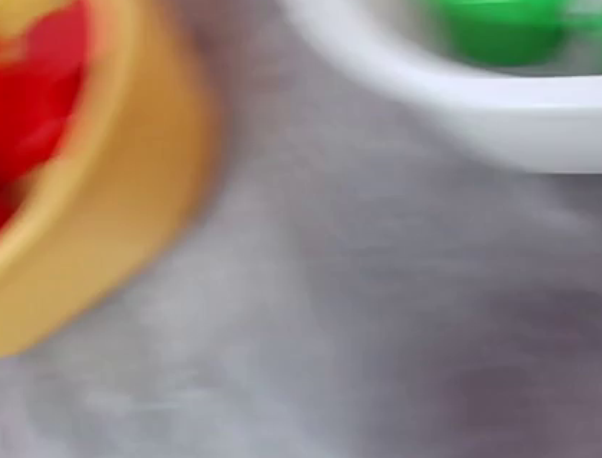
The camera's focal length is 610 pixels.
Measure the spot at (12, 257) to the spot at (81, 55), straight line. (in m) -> 0.090 m
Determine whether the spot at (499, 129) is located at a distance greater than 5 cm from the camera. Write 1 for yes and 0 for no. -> 1
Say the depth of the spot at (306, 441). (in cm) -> 16.1 cm
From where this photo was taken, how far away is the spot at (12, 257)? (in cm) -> 13.9 cm
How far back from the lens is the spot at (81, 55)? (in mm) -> 197 mm
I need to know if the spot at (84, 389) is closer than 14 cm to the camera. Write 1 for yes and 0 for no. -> 0
